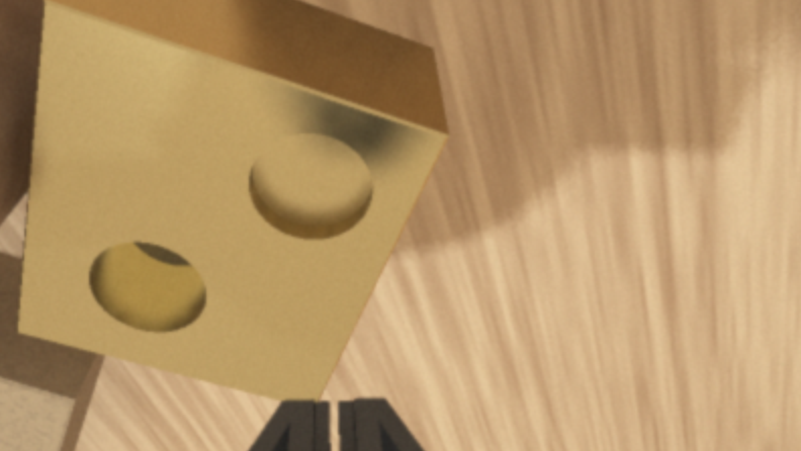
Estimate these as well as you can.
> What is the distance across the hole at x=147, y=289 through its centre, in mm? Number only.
24
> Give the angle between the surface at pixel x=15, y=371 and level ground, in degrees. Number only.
89
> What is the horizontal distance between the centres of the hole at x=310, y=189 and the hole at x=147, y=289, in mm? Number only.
42
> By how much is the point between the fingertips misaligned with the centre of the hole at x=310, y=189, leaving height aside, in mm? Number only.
16
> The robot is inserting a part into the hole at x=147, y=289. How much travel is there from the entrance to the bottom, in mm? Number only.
23
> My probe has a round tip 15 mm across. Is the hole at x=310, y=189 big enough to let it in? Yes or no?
yes
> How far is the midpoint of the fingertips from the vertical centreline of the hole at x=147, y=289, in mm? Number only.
41
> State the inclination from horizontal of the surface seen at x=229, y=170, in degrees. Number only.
0
